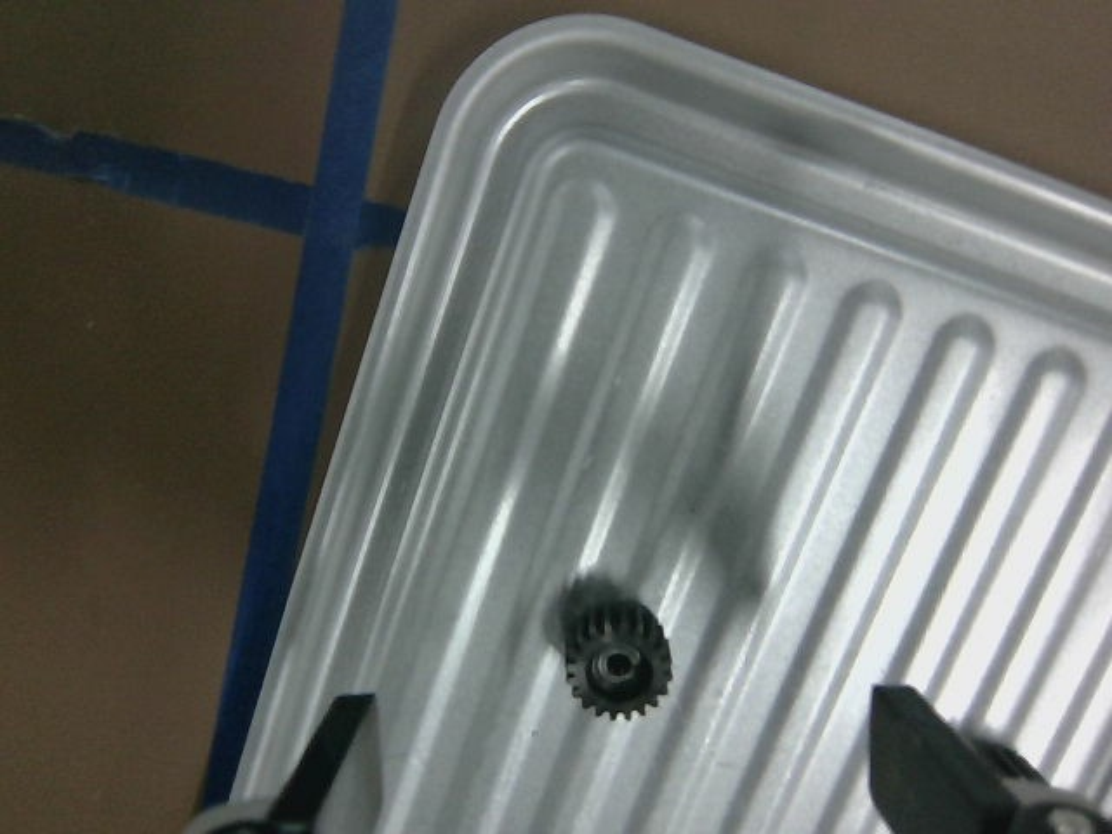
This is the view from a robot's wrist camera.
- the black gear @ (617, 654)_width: 2.1 cm.
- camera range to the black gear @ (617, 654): 16.6 cm.
